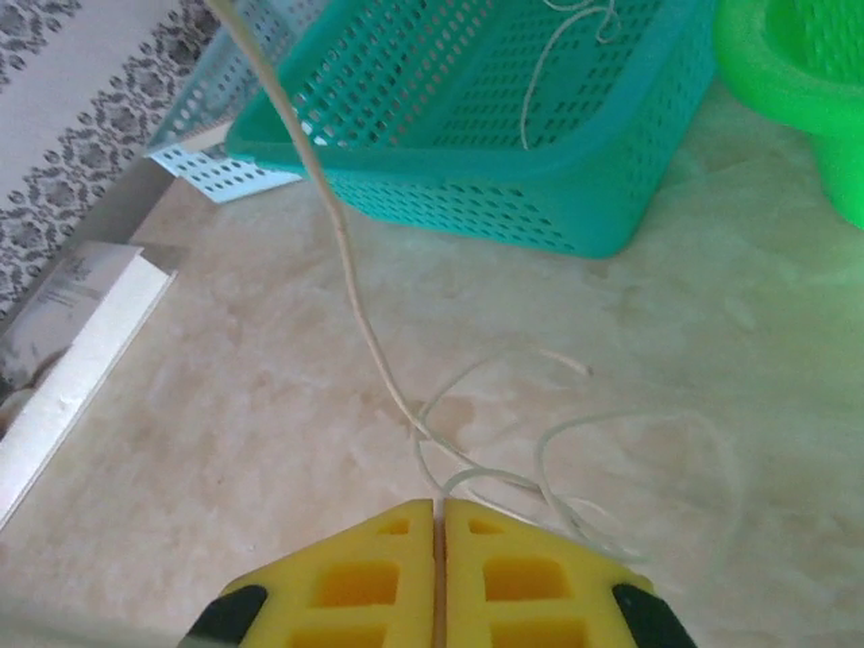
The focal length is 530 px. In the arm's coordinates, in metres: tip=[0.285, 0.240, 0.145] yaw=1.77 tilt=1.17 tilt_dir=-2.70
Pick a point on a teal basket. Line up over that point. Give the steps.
Teal basket: at (540, 203)
Going straight down, the gripper lands at: (623, 628)
Offset right in the picture ≈ 0.016 m (measured parallel to the ground, though from here the point appears left of the landing spot)
Offset up in the picture ≈ 0.144 m
Picture right, in the arm's axes = (cos(yaw), sin(yaw)) = (cos(1.77), sin(1.77)) = (-0.198, 0.980)
Picture up, in the arm's axes = (-sin(yaw), cos(yaw)) = (-0.980, -0.198)
Move = offset right × picture right + offset up × picture up = 0.016 × (-0.198, 0.980) + 0.144 × (-0.980, -0.198) = (-0.144, -0.013) m
Goal = tip + move = (0.285, 0.240) + (-0.144, -0.013) = (0.141, 0.227) m
Length of the move = √((-0.144)² + (-0.013)²) = 0.145 m
Already lined up (within 0.02 m)? 0.145 ≥ 0.02, so no
